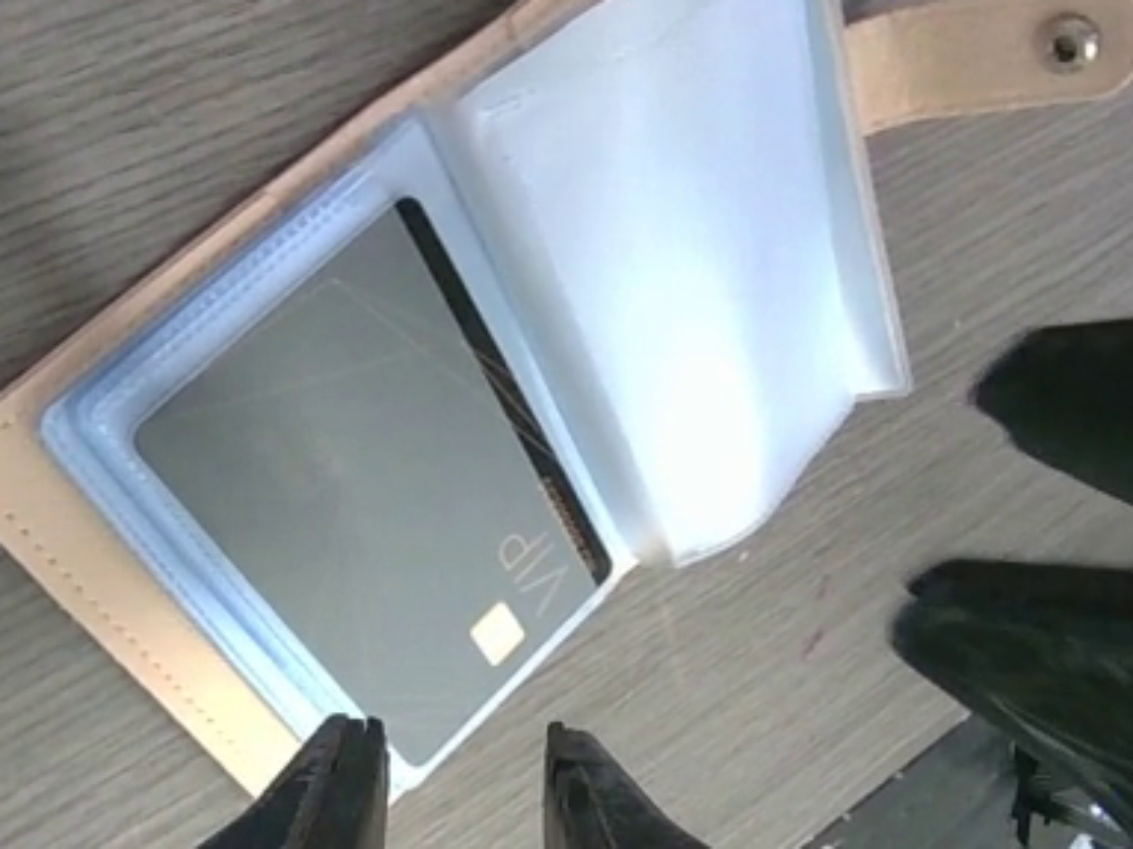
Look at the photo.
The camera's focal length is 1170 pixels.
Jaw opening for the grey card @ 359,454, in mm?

52 millimeters

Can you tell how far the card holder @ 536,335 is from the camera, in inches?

7.3 inches

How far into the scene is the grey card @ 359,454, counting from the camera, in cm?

17.6 centimeters

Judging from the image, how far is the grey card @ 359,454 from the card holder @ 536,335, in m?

0.035 meters

